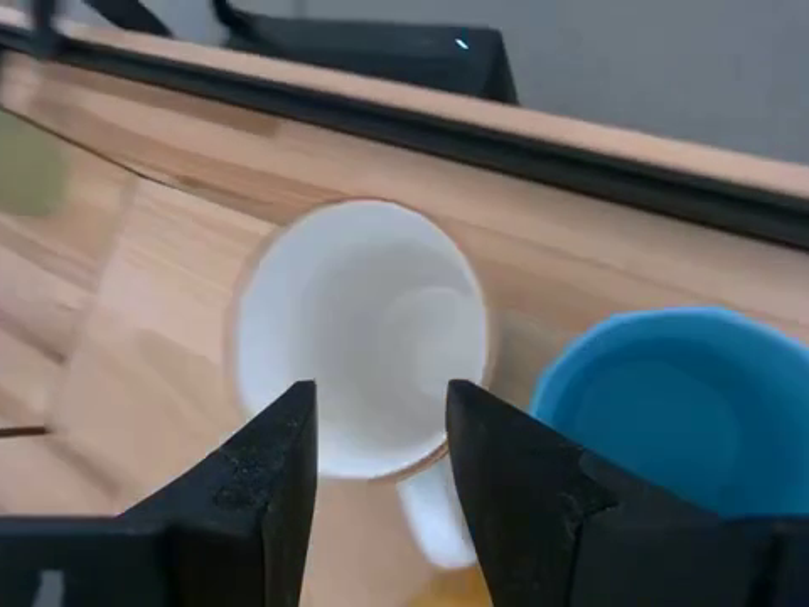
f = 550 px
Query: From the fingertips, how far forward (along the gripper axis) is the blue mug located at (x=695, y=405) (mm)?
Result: 104 millimeters
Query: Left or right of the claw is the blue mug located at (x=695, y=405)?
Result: right
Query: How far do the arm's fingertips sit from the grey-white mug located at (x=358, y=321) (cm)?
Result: 9 centimeters
